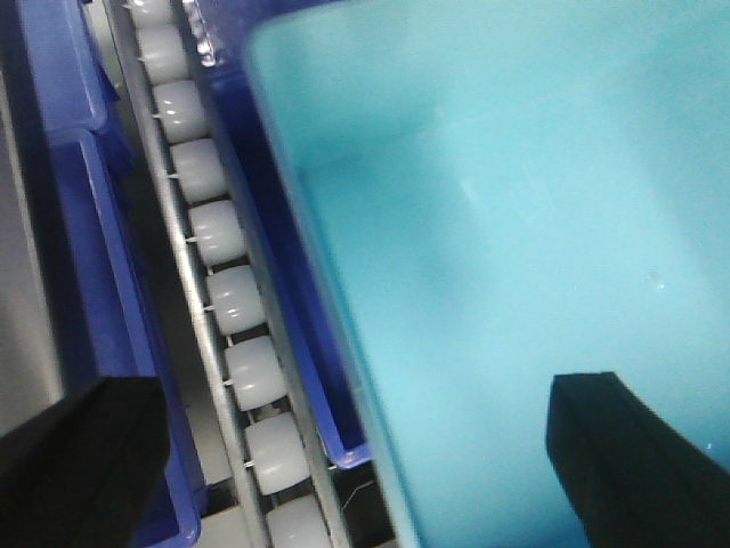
What distance separates the surface at (444, 441) from the camera (centimetres)? No need to be exact. Number only.

27

What distance separates the surface at (536, 148) from the camera (centimetres)? No need to be exact. Number only.

32

What distance separates the surface at (692, 514) from the camera (centimetres)? No need to be exact. Number only.

7

